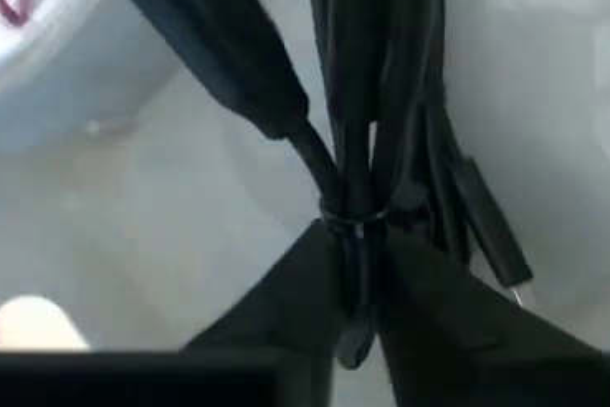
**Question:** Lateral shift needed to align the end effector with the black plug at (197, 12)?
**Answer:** 2.6 cm left, roughly.

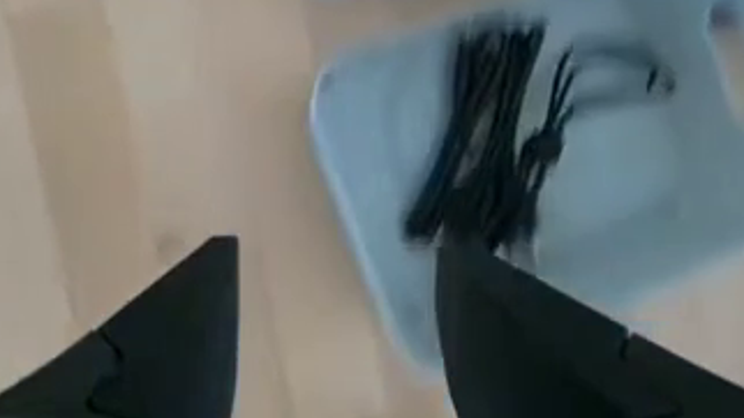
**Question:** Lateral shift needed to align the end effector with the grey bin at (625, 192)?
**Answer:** 17.1 cm right, roughly.

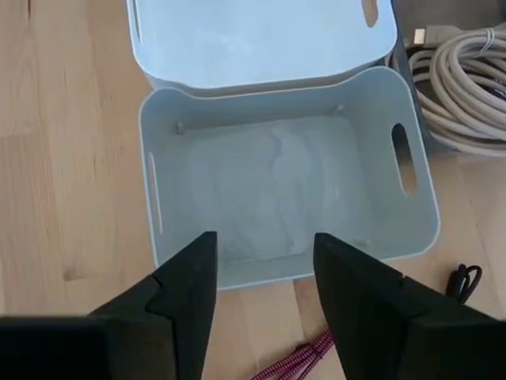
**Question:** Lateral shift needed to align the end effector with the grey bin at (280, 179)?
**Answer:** 3.0 cm right, roughly.

